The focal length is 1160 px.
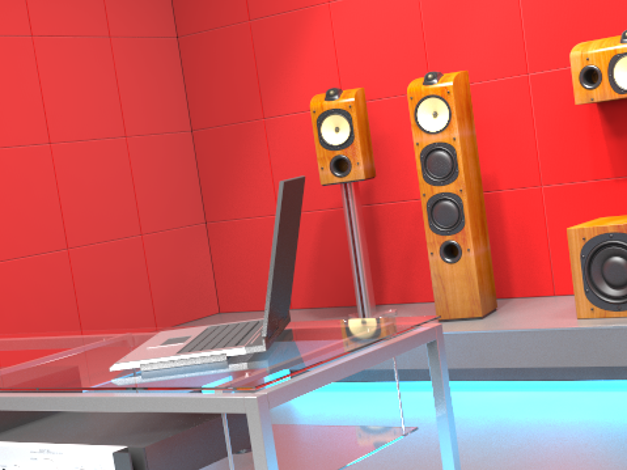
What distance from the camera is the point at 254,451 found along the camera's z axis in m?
1.69

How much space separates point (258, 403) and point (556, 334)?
2.87 meters

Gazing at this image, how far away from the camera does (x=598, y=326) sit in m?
4.26

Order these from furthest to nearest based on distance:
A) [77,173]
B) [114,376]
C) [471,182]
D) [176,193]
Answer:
[176,193]
[77,173]
[471,182]
[114,376]

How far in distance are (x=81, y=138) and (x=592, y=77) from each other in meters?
2.43

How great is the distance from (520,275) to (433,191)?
28.3 inches

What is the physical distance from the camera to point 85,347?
2378 mm

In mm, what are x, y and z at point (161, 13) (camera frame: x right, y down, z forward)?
(-796, -1161, 6214)

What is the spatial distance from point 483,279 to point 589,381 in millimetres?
664

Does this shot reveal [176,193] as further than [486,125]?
Yes

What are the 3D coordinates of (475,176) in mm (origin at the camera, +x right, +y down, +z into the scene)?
(691, -250, 4934)

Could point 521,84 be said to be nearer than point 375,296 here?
Yes

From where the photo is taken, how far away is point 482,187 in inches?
197

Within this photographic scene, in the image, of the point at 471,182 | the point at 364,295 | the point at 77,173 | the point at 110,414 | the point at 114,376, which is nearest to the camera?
the point at 114,376

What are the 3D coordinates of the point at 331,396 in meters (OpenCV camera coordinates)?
(0.08, 0.69, 4.95)

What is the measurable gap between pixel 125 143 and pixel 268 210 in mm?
807

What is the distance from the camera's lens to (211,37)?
20.2 feet

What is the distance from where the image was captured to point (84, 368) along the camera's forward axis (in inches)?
82.4

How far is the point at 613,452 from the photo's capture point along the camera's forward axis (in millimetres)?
3485

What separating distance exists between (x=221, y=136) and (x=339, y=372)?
4.46 metres

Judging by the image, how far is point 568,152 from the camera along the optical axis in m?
5.08

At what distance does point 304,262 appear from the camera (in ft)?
19.7

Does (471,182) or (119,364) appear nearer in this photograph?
(119,364)
